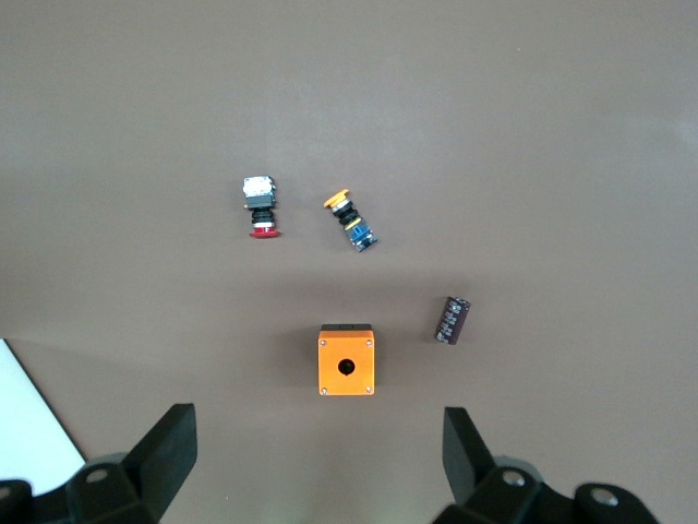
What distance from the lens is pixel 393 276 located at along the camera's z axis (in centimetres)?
59.2

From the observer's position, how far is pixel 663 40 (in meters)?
0.545

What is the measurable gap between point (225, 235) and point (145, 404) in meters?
0.282

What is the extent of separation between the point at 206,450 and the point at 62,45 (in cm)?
59.0

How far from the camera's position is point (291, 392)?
61.7 cm

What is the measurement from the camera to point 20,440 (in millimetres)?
580

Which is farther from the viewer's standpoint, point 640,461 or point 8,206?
point 640,461

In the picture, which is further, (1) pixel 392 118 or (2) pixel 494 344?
(2) pixel 494 344

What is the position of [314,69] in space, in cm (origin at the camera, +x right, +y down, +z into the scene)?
(-4.8, -25.3, 54.7)

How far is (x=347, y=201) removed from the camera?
1.790 feet

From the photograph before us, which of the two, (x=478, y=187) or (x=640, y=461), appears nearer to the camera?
(x=478, y=187)

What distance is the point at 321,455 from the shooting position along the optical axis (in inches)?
24.96

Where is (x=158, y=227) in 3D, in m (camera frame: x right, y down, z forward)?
(-0.265, -0.049, 0.577)

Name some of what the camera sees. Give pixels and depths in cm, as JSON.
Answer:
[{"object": "orange-capped button", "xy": [351, 218], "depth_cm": 54.9}, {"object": "dark block", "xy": [453, 319], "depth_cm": 57.4}, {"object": "orange box", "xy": [346, 361], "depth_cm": 55.5}, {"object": "red-capped button", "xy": [259, 209], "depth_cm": 55.0}]

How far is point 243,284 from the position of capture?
0.591m

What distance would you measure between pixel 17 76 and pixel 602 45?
76.2 cm

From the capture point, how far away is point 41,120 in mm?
553

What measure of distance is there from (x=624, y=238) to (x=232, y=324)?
564mm
